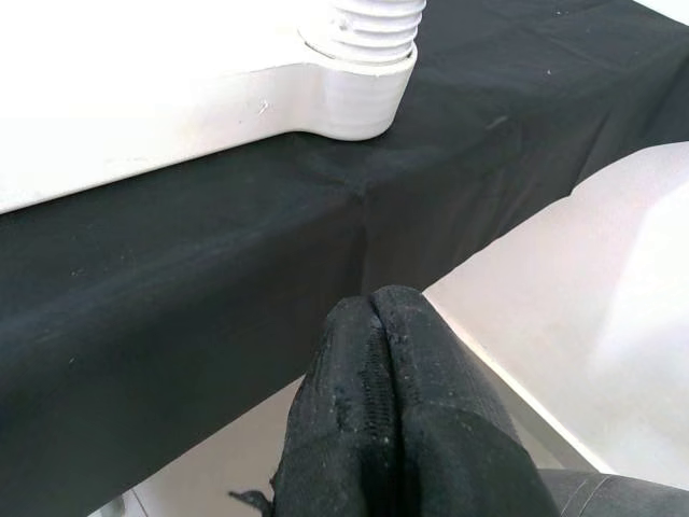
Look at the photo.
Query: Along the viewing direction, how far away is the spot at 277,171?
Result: About 22.2 centimeters.
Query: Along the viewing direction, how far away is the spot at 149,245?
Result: About 18.3 centimeters.
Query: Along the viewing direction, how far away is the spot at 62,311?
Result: About 16.4 centimeters.
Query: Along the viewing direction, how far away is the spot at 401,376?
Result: About 6.7 centimeters.
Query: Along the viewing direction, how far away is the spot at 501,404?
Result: About 6.4 centimeters.
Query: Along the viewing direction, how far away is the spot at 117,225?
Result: About 18.5 centimeters.
